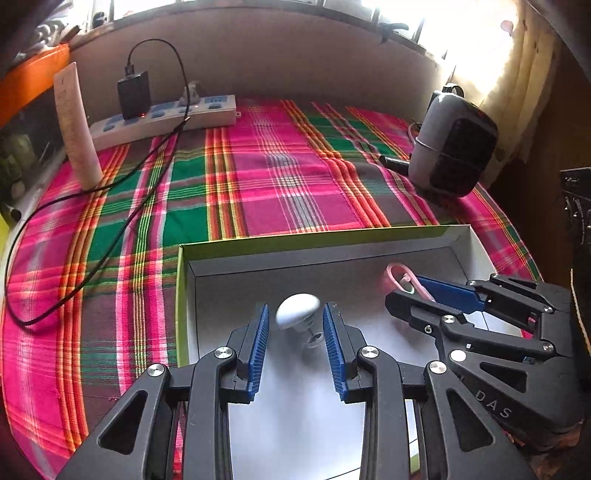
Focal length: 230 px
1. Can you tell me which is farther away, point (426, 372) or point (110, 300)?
point (110, 300)
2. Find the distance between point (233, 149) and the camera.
about 23.1 cm
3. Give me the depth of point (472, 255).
about 17.0 cm
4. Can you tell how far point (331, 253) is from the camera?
about 15.1 cm
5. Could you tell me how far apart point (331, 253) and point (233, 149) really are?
about 16.9 cm
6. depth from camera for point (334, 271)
about 15.8 cm
